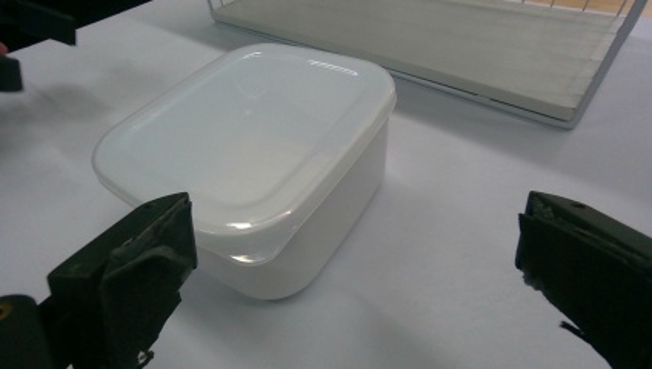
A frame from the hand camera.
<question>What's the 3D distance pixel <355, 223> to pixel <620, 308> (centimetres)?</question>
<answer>~13.1 cm</answer>
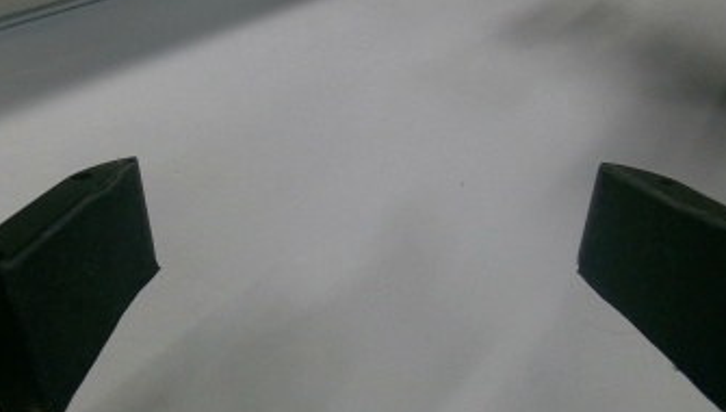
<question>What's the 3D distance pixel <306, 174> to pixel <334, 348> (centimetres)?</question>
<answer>~6.2 cm</answer>
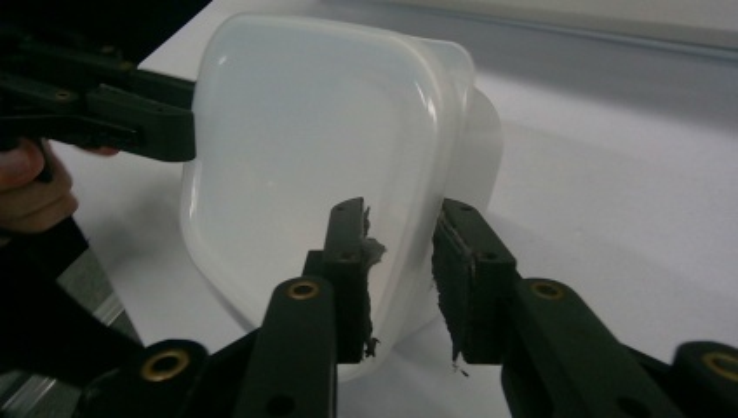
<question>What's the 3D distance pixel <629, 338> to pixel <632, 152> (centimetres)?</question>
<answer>~8.7 cm</answer>
